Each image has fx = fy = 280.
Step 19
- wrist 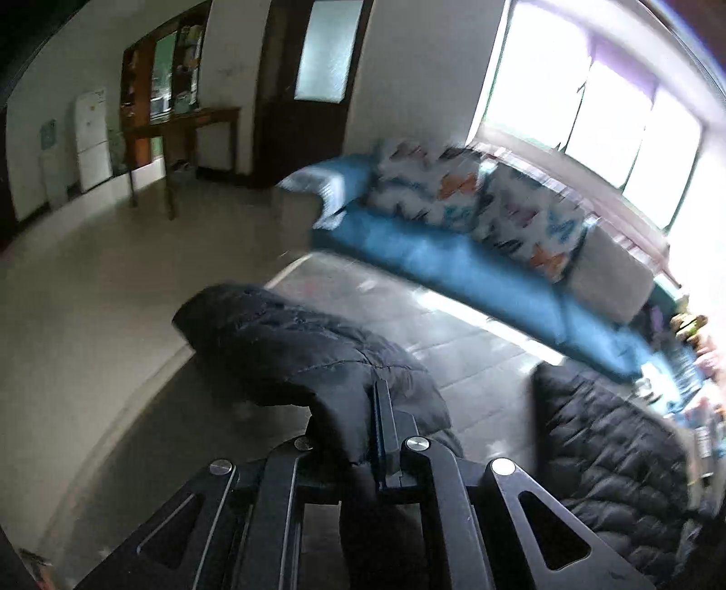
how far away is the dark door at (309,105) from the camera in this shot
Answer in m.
1.601 m
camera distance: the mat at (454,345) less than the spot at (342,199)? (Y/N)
Y
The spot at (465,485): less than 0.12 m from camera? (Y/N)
Y
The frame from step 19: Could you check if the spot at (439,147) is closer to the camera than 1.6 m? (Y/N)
Y
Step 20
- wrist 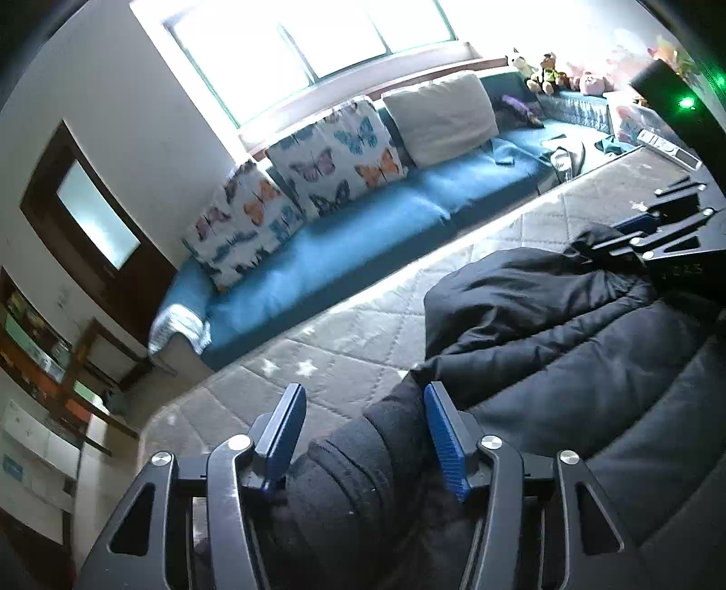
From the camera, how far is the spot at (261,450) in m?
0.072 m
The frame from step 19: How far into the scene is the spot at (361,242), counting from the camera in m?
1.092 m
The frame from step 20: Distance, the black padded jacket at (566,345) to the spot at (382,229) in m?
0.975 m
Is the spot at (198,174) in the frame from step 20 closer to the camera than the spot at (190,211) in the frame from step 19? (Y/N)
Y
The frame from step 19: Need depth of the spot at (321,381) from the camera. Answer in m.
0.102 m
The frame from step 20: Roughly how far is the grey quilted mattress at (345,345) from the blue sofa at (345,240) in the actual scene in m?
0.883 m
